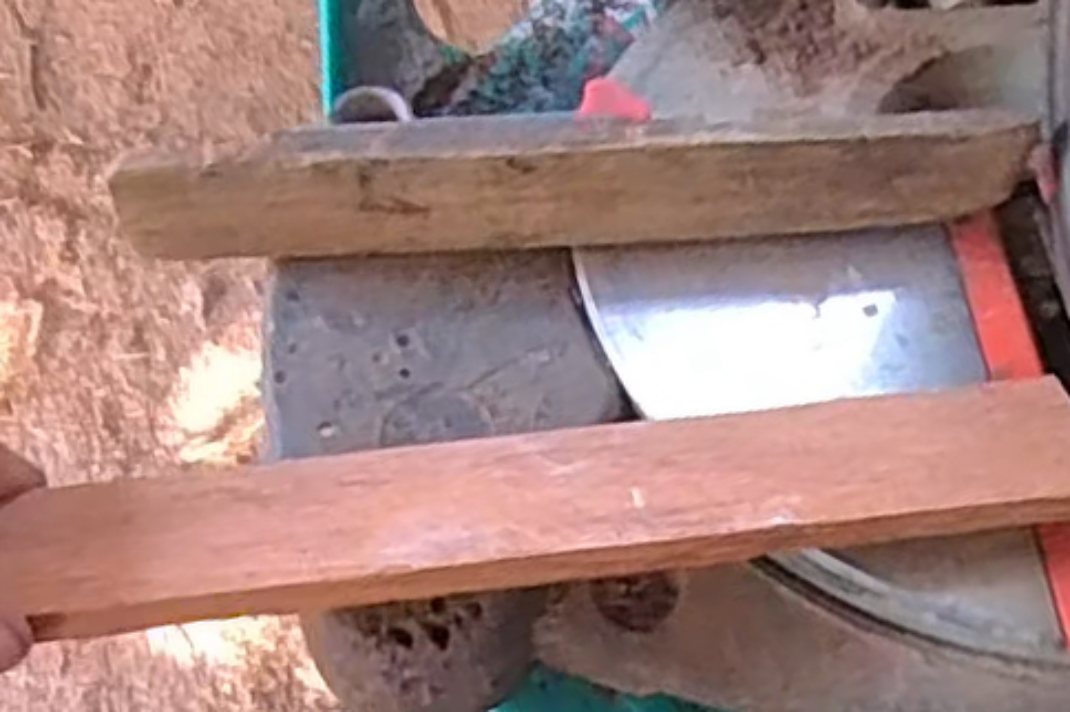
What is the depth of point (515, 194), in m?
0.312
